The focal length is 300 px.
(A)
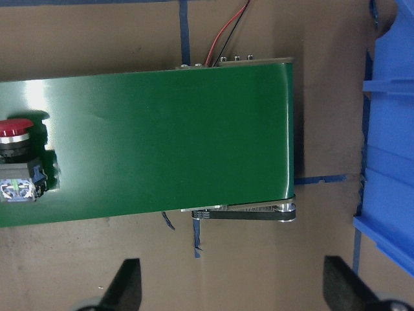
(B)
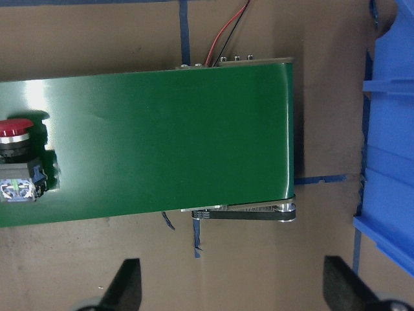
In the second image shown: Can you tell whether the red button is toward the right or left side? Left
